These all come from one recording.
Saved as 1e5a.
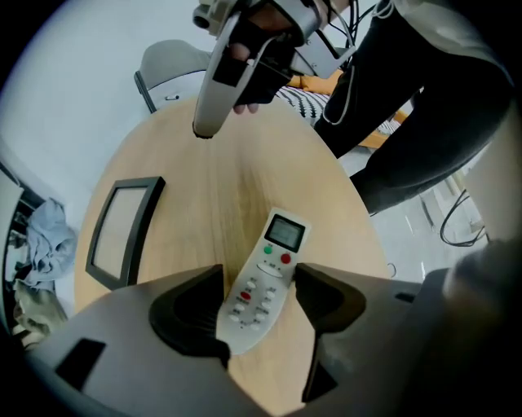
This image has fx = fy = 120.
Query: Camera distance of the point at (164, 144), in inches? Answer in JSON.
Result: {"result_in": 7.5}
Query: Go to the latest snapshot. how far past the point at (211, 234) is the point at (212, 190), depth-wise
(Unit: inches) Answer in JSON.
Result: {"result_in": 0.9}
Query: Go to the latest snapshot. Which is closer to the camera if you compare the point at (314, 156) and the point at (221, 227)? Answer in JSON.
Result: {"result": "point at (221, 227)"}
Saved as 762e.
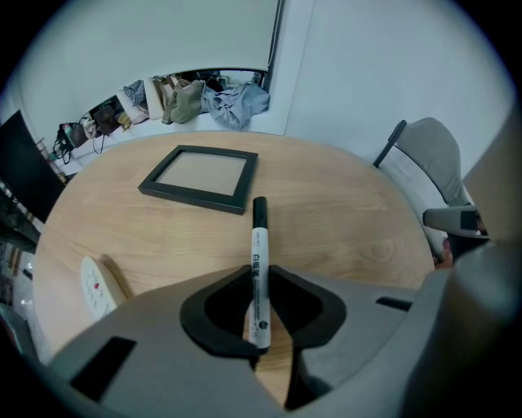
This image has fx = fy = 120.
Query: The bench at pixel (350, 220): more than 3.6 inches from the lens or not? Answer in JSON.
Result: {"result": true}
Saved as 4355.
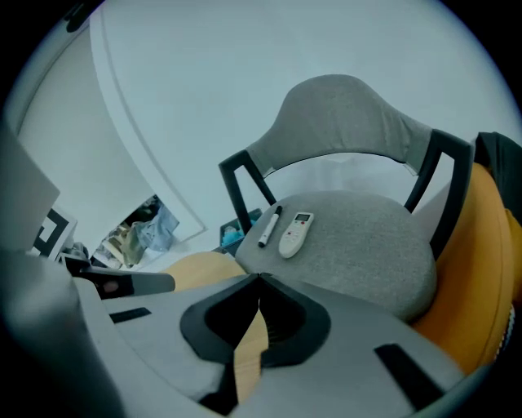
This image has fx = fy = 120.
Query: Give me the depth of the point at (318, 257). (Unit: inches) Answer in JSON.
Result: {"result_in": 8.3}
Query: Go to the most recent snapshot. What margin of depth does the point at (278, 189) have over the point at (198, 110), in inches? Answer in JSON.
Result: {"result_in": 13.8}
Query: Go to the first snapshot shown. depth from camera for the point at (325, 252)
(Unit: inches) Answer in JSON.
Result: {"result_in": 4.4}
